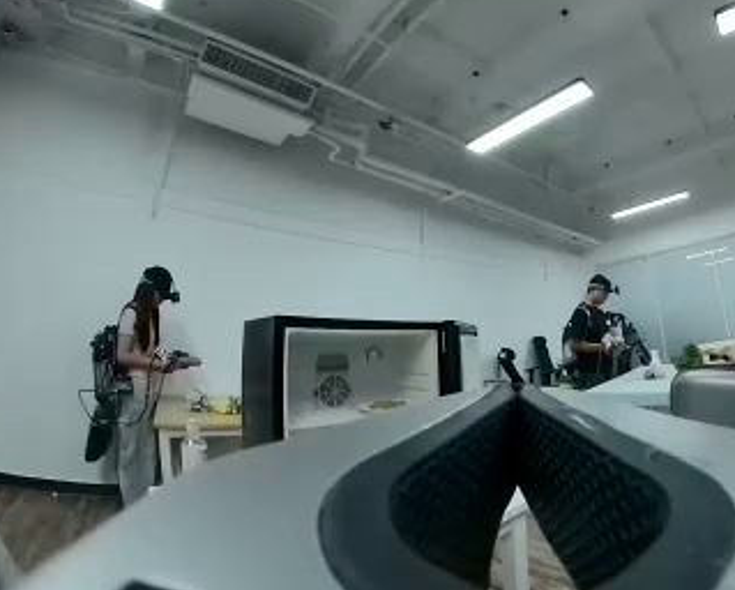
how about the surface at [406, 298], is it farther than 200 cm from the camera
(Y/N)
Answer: Y.
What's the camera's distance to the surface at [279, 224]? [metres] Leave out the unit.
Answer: 3.055
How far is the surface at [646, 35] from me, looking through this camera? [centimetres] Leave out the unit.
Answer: 169.5
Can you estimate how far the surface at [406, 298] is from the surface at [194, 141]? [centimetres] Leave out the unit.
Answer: 233.9
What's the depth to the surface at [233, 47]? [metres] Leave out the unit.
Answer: 2.029
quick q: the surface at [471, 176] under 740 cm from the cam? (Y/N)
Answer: Y.
